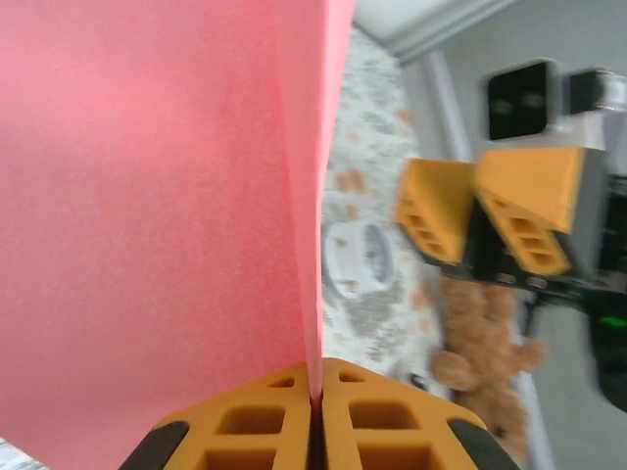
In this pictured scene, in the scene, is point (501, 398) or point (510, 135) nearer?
point (510, 135)

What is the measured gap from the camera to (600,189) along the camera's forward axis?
16.0 centimetres

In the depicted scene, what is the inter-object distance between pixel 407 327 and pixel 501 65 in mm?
509

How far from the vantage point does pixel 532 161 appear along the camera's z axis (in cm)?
14.7

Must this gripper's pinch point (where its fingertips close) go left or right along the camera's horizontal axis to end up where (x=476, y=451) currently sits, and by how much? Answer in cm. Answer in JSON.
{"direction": "right", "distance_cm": 2.2}

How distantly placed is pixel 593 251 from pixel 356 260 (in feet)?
0.781

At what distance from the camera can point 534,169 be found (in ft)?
0.481

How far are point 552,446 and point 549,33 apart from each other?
0.712 meters

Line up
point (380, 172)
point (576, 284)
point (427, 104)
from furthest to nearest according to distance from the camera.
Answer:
point (427, 104), point (380, 172), point (576, 284)

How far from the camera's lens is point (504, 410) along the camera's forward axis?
54.2cm

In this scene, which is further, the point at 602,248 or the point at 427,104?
the point at 427,104

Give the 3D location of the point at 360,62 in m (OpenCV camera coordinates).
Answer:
(0.081, -0.277, 0.614)

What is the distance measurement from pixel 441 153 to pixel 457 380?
0.429 meters

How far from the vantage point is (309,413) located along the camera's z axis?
6.7 cm

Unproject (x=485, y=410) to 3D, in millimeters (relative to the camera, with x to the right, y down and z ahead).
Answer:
(253, 252, 548)

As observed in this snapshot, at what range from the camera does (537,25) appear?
653 millimetres

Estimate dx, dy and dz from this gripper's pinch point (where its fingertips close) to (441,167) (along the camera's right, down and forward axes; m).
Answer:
(0.065, -0.069, 0.101)

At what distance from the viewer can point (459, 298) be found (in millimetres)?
580

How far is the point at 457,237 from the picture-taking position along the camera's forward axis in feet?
0.679

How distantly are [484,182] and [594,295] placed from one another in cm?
14.1

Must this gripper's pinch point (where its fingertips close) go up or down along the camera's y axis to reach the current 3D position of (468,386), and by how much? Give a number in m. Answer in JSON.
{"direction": "down", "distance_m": 0.186}

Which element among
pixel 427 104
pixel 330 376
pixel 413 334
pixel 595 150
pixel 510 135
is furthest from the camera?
pixel 427 104

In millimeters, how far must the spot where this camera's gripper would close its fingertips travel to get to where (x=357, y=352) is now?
349

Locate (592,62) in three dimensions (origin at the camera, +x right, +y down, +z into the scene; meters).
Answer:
(0.452, -0.277, 0.610)

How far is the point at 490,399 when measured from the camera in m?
0.553

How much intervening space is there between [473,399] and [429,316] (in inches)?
5.18

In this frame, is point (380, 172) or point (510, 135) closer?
point (510, 135)
